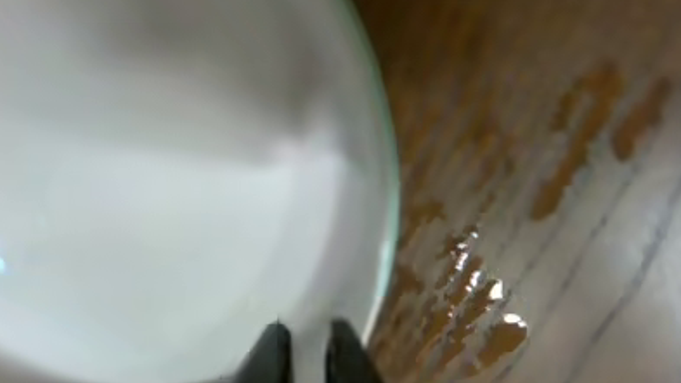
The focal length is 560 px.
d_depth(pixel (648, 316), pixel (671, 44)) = 2.4 centimeters
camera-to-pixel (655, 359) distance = 14.4 centimeters
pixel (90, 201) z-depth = 15.5 centimeters
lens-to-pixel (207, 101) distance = 13.5 centimeters
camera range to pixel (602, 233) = 13.5 centimeters
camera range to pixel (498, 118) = 12.9 centimeters
